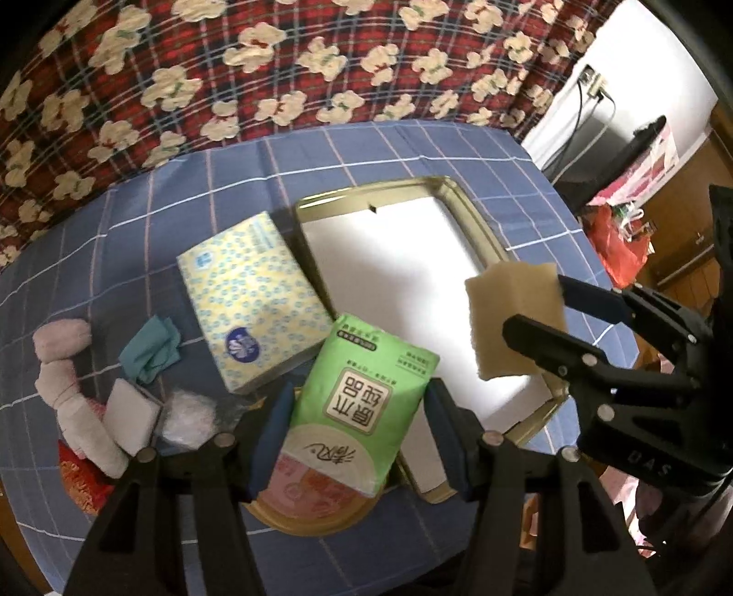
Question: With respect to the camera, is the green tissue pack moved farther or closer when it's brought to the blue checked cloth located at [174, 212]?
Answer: Farther

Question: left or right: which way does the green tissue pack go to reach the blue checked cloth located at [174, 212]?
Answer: Left

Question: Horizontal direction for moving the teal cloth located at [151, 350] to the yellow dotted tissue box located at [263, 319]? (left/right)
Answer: Right

